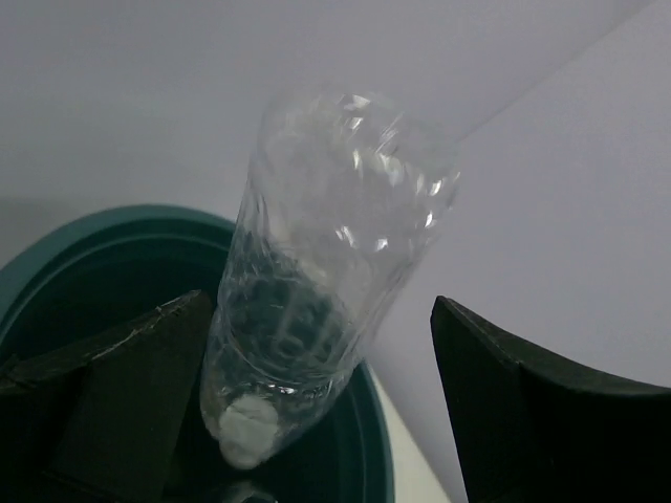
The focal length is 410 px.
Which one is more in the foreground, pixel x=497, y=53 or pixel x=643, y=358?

pixel x=497, y=53

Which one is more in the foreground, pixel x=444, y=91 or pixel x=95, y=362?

pixel x=95, y=362

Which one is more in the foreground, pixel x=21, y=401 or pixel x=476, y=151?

pixel x=21, y=401

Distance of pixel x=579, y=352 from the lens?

63 centimetres

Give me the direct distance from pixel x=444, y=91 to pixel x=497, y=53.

7 centimetres

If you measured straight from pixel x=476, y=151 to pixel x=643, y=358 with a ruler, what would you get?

39 centimetres

